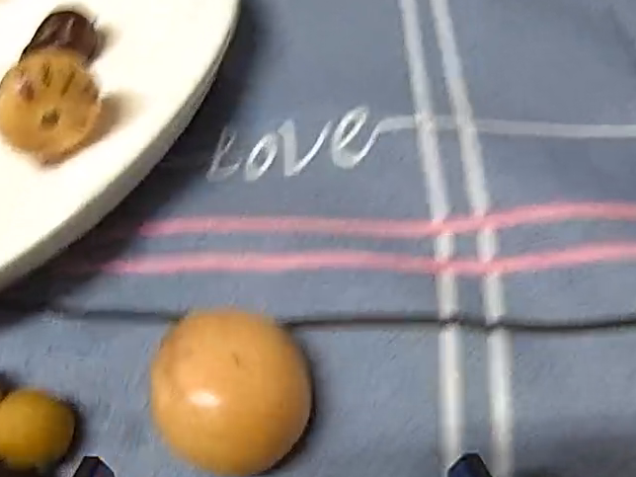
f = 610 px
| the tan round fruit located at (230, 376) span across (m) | 0.042 |
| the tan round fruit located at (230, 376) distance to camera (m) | 0.151 |
